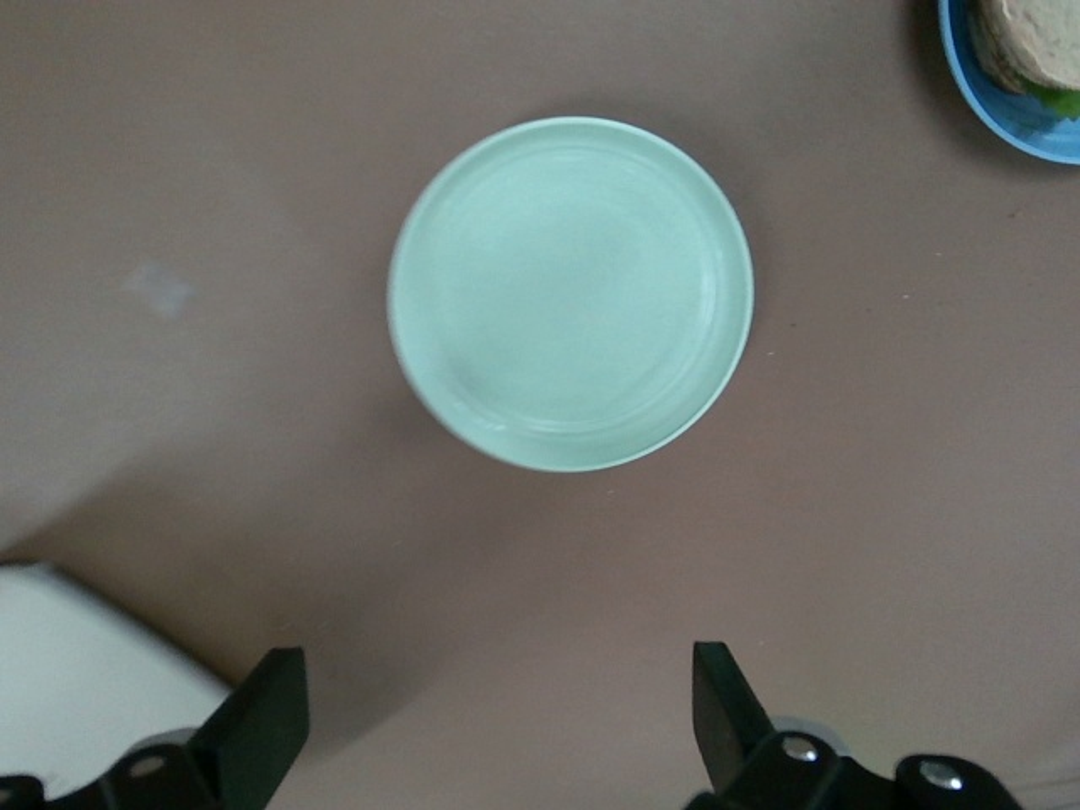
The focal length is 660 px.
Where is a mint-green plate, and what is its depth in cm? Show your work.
Pixel: (571, 277)
Edge pixels: (388, 294), (751, 294)
Apparent size = 751 - 388 = 363 px
Physical size ≈ 20.2 cm
Depth = focal length · physical size / apparent size = 660 · 20.2 / 363 = 36.7 cm
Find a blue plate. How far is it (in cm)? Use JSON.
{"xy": [1048, 135], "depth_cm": 33.6}
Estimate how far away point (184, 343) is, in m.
0.388
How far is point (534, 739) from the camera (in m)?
0.535
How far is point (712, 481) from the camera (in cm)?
43.7
